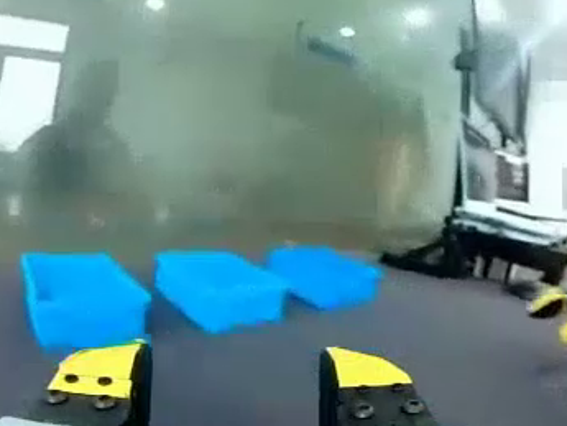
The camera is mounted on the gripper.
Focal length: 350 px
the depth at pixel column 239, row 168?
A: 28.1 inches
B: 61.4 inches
A: 28.1 inches

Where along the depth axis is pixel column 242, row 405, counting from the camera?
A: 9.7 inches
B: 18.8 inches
A: 9.7 inches

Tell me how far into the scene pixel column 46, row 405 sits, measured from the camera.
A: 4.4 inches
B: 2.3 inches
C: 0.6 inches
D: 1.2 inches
B: 2.3 inches

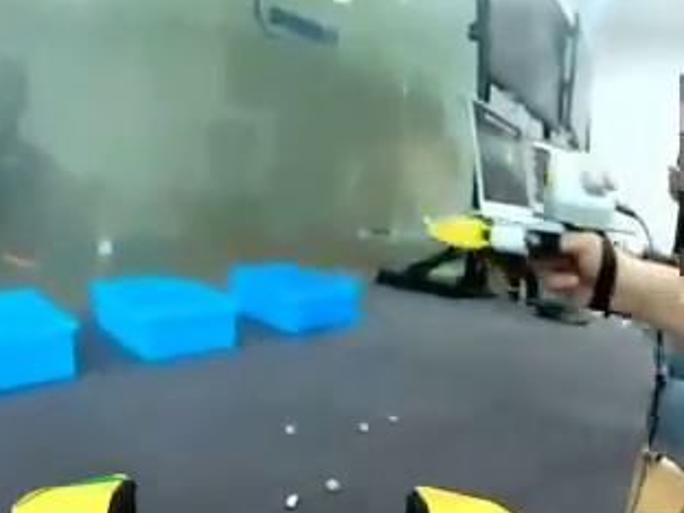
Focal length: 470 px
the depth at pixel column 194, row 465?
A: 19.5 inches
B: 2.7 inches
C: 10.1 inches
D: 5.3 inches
C: 10.1 inches

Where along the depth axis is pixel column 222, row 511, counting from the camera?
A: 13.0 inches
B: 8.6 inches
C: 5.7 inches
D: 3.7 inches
B: 8.6 inches

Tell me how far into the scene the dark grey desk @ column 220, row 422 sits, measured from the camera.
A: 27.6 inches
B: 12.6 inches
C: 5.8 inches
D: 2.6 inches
B: 12.6 inches

